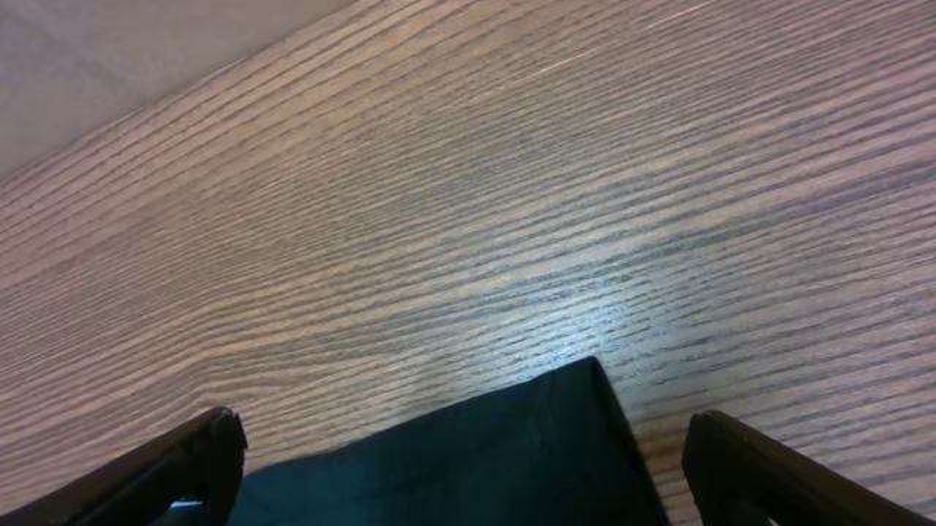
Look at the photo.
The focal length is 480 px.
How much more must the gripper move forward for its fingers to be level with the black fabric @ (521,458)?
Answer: 42 millimetres
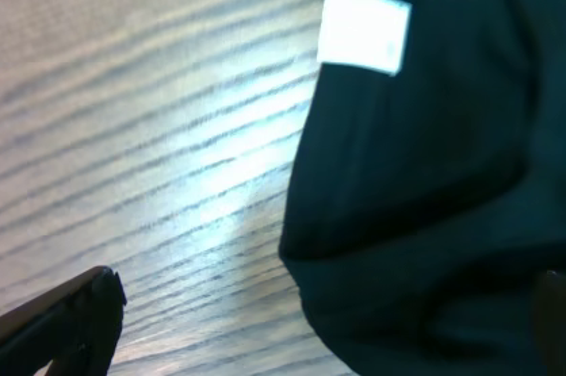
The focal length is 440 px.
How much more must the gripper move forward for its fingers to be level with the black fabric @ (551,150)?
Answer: 81 millimetres
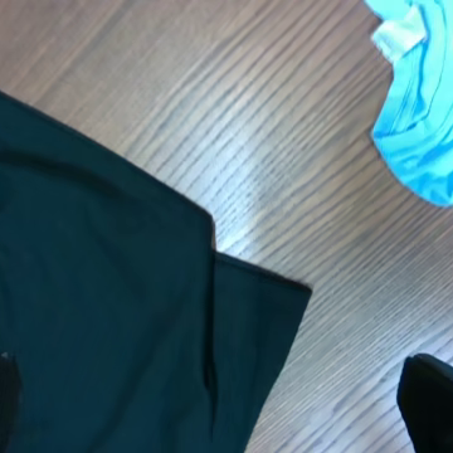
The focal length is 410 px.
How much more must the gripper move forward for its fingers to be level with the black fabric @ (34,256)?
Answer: 261 millimetres
